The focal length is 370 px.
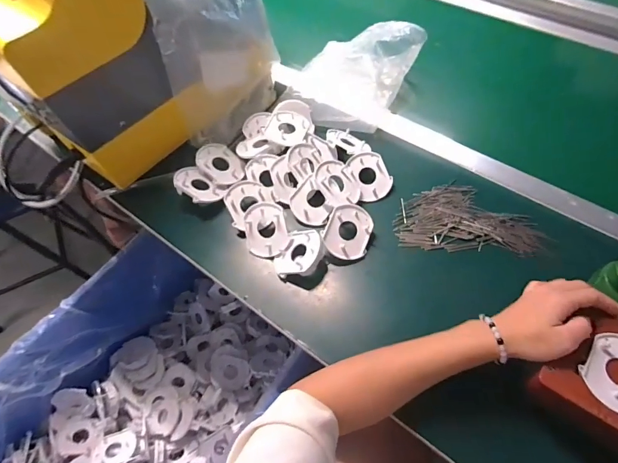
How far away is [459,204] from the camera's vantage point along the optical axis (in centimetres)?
48.9

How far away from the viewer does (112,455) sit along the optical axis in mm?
707

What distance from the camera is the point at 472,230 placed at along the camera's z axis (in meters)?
0.465

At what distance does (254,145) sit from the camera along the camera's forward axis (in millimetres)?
555

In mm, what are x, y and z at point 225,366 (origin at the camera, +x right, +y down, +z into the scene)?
(-162, 268, 749)

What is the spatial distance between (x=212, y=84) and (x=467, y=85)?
137.6cm

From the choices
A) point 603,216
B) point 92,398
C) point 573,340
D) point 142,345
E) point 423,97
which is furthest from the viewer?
point 423,97

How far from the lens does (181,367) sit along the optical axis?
79.6cm

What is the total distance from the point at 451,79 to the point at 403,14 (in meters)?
0.354

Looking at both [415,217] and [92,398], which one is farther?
[92,398]

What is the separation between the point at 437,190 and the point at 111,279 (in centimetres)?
61.1

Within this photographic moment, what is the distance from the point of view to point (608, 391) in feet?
0.966

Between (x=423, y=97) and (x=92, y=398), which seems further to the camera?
(x=423, y=97)

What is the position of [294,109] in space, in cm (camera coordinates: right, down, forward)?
(-2.1, -19.0, 57.4)

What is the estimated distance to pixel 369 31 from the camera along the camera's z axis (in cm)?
64.8

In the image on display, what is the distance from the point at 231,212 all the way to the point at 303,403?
0.270 meters

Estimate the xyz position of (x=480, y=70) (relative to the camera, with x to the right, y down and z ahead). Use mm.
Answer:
(720, -677, 1460)

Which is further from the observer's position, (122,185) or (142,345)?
(142,345)

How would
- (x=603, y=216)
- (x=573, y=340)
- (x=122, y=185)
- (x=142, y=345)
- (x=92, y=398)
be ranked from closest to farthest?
1. (x=573, y=340)
2. (x=603, y=216)
3. (x=122, y=185)
4. (x=92, y=398)
5. (x=142, y=345)

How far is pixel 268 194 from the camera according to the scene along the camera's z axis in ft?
1.735

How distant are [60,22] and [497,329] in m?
0.530

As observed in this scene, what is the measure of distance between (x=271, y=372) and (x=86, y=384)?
1.214ft

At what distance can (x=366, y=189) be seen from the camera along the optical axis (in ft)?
1.686
